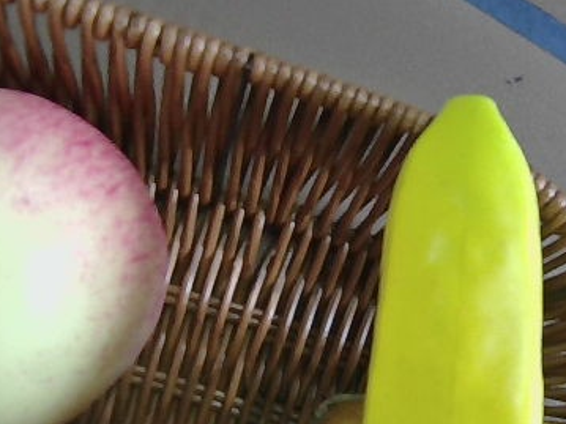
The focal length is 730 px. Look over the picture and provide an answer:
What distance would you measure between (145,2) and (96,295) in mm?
98

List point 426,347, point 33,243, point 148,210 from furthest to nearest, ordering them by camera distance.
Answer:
1. point 148,210
2. point 33,243
3. point 426,347

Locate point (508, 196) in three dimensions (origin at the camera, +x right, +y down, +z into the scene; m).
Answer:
(0.040, -0.003, 0.127)

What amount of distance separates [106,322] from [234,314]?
0.203 feet

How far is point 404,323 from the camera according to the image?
123mm

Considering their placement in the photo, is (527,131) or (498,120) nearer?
(498,120)

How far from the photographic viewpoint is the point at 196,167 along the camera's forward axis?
202mm

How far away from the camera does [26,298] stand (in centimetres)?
13.9

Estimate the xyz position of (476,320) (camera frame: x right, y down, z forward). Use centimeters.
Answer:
(3.2, 1.8, 11.6)

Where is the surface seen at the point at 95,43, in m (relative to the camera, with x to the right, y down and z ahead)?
(-0.042, -0.038, 0.173)

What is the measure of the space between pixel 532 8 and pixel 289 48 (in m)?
0.07

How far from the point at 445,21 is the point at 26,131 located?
0.406 feet

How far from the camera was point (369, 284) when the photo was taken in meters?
0.21

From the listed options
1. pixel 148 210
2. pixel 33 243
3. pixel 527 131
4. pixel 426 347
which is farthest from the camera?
pixel 527 131

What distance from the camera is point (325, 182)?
0.635 ft

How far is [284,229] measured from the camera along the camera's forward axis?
207 mm

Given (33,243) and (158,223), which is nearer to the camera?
(33,243)

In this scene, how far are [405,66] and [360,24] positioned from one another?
18 mm

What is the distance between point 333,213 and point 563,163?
75 millimetres

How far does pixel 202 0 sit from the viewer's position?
21.2 cm

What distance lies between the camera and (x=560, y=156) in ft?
0.71

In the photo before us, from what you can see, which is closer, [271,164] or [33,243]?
[33,243]

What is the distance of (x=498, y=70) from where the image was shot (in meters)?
0.21
